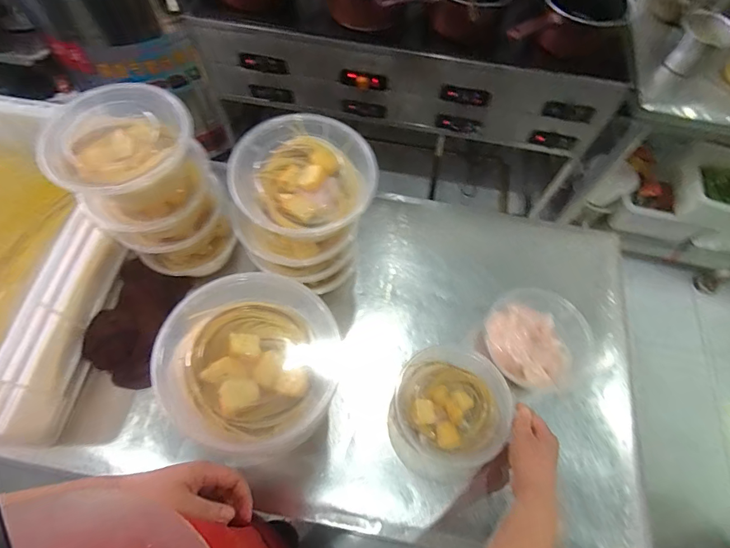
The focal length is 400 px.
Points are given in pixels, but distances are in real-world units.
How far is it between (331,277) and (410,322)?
0.552ft

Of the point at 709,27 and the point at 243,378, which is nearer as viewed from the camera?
the point at 243,378

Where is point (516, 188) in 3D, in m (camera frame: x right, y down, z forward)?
(0.699, -0.392, 1.849)

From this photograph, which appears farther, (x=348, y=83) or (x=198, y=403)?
(x=348, y=83)

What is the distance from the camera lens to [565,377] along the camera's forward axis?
2.136 ft

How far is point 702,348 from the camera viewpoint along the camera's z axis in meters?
1.54

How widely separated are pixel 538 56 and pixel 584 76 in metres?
0.14

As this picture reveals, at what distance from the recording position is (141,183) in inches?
18.59

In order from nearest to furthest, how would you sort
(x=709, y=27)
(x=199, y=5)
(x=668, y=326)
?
1. (x=709, y=27)
2. (x=199, y=5)
3. (x=668, y=326)

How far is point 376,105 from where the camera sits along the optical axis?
4.199 feet

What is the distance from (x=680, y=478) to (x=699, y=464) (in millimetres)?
83

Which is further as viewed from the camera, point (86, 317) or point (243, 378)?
point (86, 317)

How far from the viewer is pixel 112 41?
1.26 metres

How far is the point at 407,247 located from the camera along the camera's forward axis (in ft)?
2.58

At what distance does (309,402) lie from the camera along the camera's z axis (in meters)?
0.40

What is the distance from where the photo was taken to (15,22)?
1.55 meters

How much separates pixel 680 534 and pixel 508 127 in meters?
1.51

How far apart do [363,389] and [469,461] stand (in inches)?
8.07

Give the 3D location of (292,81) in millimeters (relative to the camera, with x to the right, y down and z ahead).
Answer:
(-226, -604, 1266)

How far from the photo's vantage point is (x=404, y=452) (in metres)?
0.62

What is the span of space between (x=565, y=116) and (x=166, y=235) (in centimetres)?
115.0

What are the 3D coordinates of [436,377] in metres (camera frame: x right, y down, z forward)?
(0.111, 0.161, 0.621)

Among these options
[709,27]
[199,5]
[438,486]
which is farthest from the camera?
[199,5]
